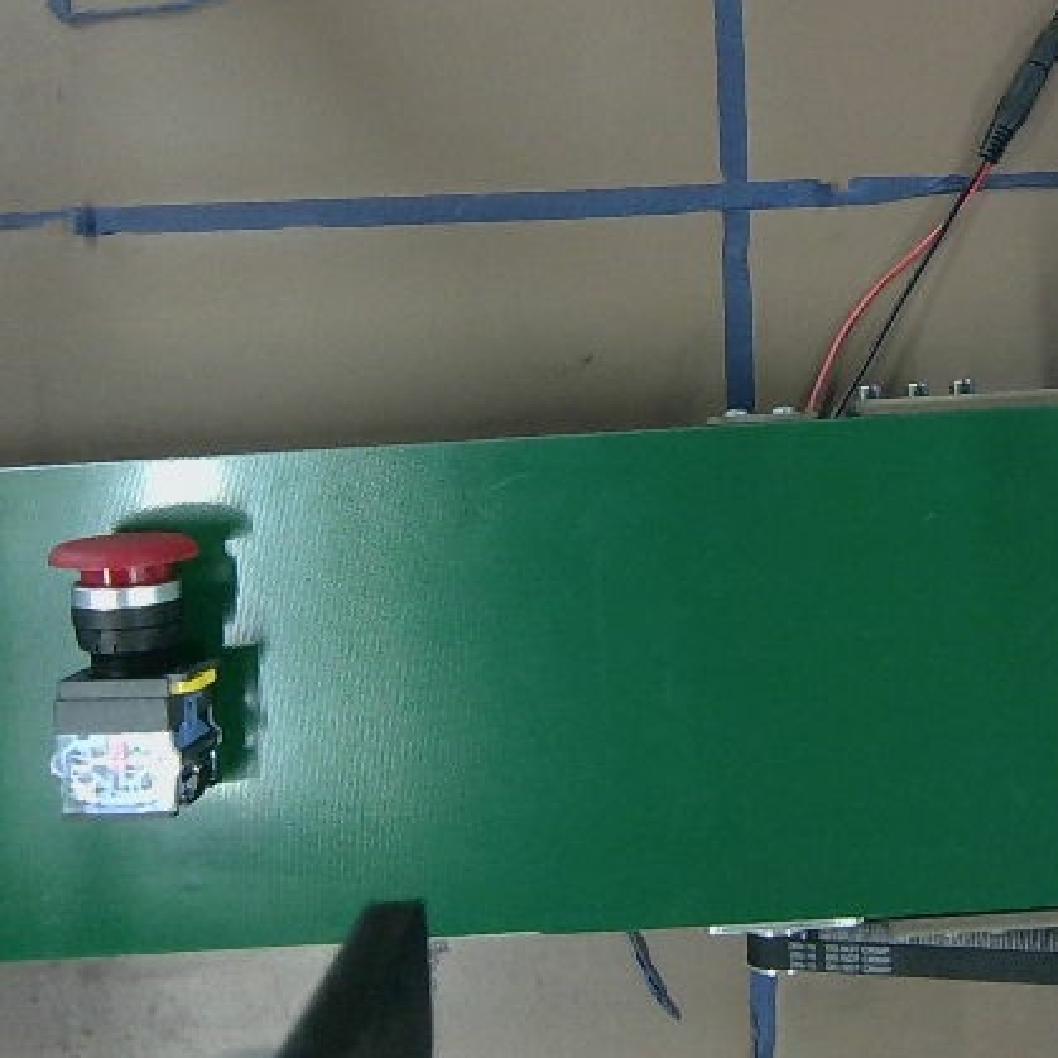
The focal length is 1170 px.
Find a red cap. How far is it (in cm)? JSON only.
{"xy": [117, 561], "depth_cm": 33.9}
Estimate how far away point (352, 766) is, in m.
0.36
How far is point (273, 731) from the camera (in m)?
0.36
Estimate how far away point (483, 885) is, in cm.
35.5
